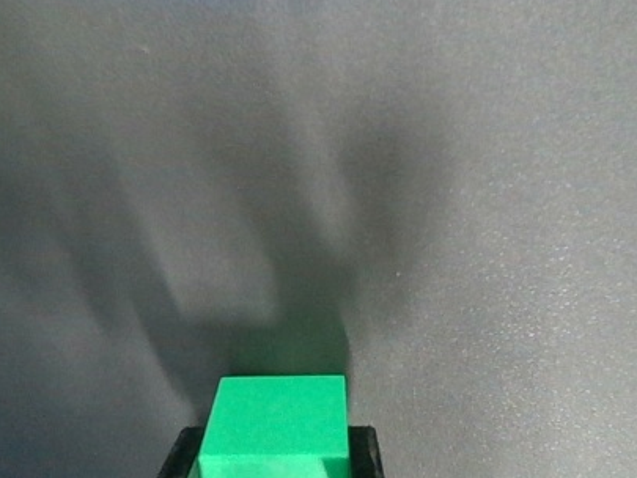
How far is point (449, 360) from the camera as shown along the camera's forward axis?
166 millimetres

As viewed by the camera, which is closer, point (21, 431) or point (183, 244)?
point (183, 244)

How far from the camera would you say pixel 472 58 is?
0.138 metres

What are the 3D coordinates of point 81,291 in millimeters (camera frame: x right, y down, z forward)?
(-66, 15, 169)

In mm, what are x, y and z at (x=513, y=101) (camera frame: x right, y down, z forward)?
(45, -31, 140)

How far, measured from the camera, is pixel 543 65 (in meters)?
0.137

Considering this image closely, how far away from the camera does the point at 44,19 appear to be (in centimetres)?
14.3

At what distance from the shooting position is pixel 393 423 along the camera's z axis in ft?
0.573

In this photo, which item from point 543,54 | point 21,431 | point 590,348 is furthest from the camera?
point 21,431

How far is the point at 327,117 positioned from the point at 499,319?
0.069m

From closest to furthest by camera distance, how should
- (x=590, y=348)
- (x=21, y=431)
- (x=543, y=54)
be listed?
(x=543, y=54), (x=590, y=348), (x=21, y=431)

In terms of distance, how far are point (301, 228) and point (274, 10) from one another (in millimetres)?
52

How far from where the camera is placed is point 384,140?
0.146 m

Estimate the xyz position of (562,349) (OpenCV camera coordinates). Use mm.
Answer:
(65, 30, 161)

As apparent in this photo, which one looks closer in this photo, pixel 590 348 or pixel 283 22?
pixel 283 22

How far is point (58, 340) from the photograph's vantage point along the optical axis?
6.89 inches

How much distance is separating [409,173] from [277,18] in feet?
0.155

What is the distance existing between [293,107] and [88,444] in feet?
0.404

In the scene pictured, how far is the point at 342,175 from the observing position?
5.91 inches

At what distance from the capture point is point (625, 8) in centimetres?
13.1

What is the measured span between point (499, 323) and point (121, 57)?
11.6 cm

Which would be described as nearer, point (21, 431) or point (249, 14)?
point (249, 14)

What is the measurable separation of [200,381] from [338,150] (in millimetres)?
79
